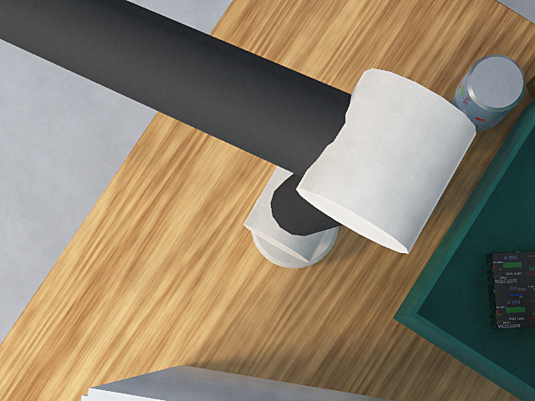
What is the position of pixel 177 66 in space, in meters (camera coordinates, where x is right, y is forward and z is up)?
(-0.058, 0.737, 0.086)

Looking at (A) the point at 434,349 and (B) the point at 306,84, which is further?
(A) the point at 434,349

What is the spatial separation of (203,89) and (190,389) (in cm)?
24.9

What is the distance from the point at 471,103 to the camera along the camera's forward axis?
4.218ft

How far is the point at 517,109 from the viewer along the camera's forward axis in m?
1.39

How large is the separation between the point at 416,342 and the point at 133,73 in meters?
0.71

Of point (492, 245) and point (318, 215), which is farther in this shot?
point (492, 245)

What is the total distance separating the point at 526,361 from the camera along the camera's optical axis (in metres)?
1.35

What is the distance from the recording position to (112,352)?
1.36 metres

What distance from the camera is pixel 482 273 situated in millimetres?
1364

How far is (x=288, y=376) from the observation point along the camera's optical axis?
1.36 metres

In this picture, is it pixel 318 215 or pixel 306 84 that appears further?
pixel 318 215

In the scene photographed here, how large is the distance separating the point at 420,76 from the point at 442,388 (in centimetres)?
37.6

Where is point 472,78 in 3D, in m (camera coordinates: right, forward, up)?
(0.228, 1.274, 0.135)

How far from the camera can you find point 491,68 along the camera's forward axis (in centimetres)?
127.5

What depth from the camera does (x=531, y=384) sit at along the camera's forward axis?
1.35 m

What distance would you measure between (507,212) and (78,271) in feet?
1.70
